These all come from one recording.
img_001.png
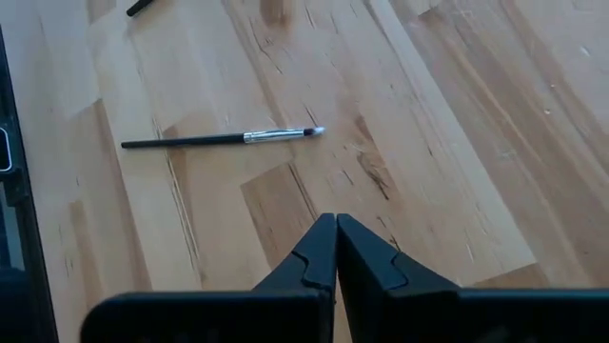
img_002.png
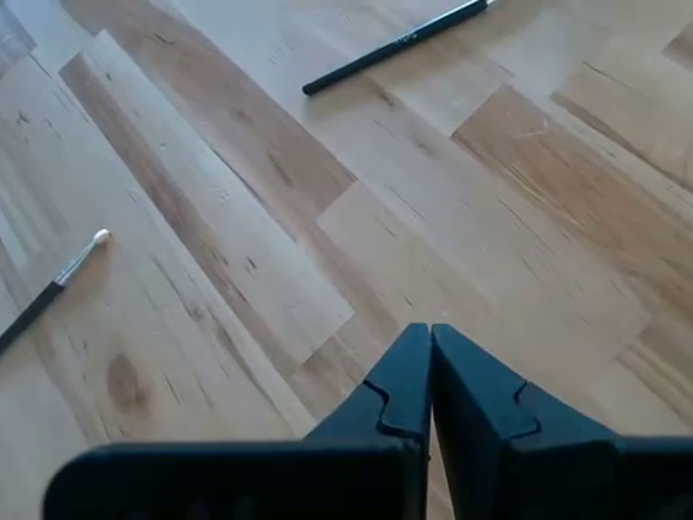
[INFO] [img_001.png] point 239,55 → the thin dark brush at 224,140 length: 6 cm
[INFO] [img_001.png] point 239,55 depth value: 21 cm
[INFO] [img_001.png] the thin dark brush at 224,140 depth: 20 cm
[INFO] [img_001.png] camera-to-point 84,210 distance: 23 cm
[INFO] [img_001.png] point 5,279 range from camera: 24 cm
